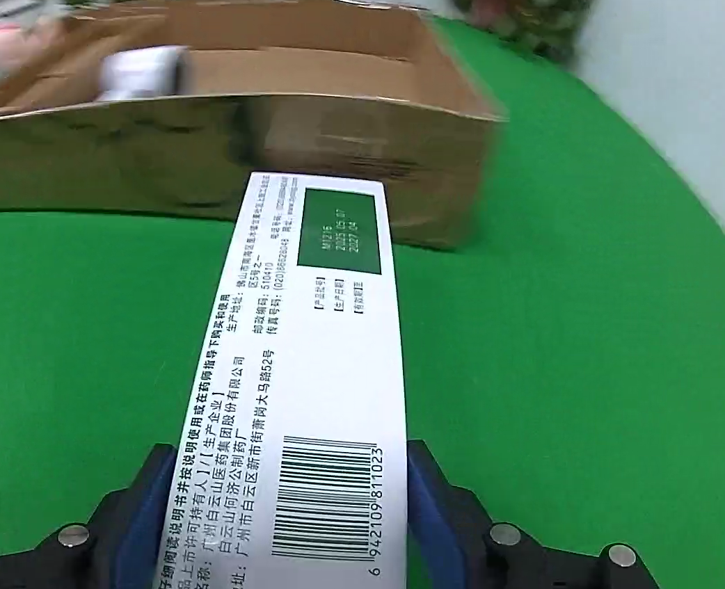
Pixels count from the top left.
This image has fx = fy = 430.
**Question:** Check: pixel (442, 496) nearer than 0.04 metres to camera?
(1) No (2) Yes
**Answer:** 1

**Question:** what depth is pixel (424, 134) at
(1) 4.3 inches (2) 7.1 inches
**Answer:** 2

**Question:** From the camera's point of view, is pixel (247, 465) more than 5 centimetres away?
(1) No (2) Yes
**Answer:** 2

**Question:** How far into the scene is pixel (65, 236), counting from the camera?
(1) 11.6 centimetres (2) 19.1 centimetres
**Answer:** 2

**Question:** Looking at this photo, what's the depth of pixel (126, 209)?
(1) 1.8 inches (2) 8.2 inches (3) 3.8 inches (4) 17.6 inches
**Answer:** 2

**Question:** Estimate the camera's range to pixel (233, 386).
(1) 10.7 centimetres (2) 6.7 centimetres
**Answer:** 1

